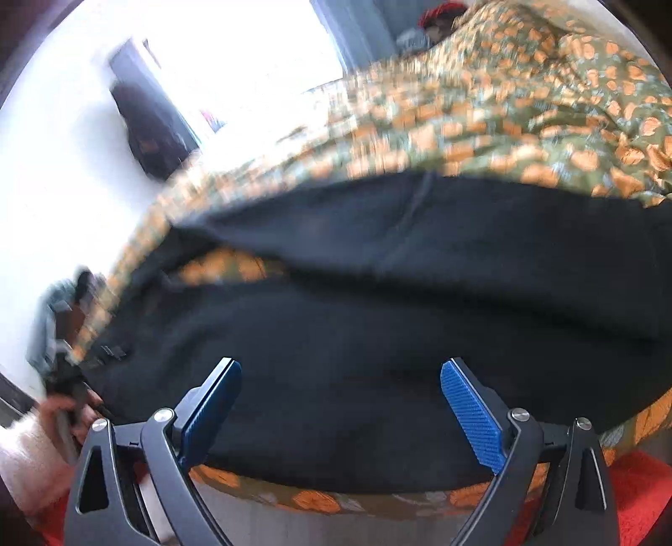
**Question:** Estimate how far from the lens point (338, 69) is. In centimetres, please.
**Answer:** Approximately 185.4 centimetres

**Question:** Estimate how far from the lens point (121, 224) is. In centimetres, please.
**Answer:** Approximately 167.9 centimetres

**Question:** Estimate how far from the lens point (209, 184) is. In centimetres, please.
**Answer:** Approximately 57.0 centimetres

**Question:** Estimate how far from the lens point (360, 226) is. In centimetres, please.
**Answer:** Approximately 21.3 centimetres

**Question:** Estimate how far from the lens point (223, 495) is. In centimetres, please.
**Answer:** Approximately 14.4 centimetres

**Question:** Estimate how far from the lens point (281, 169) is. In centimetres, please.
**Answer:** Approximately 41.8 centimetres

